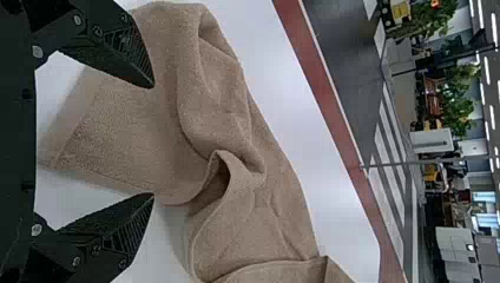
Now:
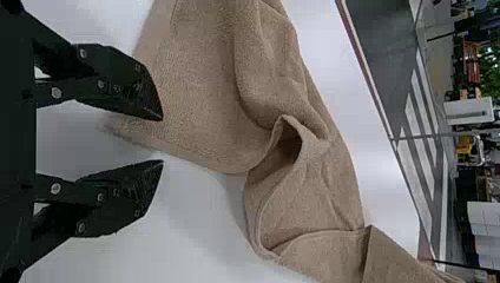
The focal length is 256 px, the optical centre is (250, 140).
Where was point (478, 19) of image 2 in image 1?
[435, 59]
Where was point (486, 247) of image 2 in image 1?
[455, 272]
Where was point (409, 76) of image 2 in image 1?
[377, 107]
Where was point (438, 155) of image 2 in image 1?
[406, 182]
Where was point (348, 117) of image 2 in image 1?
[303, 147]
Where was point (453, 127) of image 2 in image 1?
[419, 156]
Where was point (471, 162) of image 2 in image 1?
[436, 188]
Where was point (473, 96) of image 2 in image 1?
[434, 127]
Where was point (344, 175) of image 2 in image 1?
[295, 204]
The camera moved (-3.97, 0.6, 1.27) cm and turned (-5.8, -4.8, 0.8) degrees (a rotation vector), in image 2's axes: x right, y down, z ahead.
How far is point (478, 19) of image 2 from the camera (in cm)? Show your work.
Same point in image 1: (435, 59)
Lens distortion: small
With the camera's turn undone = (435, 59) rotated by (5.8, 4.8, -0.8) degrees = (477, 19)
Shift in x = 477 - 478 = -1 px, too small to triangulate
Depth by eye ≈ 626.2 cm
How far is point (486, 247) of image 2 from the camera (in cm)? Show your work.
Same point in image 1: (455, 272)
Lens distortion: small
With the camera's turn undone = (455, 272) rotated by (5.8, 4.8, -0.8) degrees = (484, 246)
Shift in x = 484 - 486 = -2 px, too small to triangulate
Depth by eye ≈ 624.1 cm
